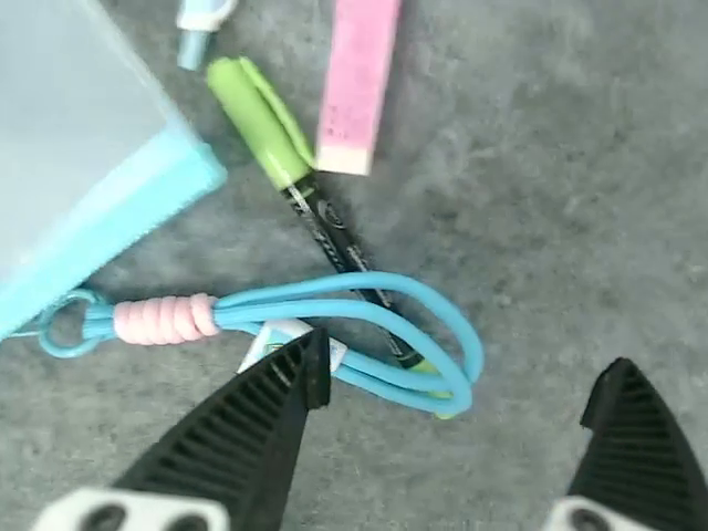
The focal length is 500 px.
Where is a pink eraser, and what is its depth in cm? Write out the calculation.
Pixel: (356, 83)
Edges: (325, 80), (385, 88)
Apparent size = √((385 − 325)² + (88 − 80)²) = 61 px
True size ≈ 1.7 cm
Distance from the camera = focal length × true size / apparent size = 500 × 1.7 / 61 = 13.9 cm
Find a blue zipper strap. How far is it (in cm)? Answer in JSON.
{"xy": [356, 309], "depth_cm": 14.9}
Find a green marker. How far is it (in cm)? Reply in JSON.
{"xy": [278, 145], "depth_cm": 14.5}
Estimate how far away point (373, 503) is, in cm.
18.8
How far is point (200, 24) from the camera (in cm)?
14.0
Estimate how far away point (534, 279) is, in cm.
16.9
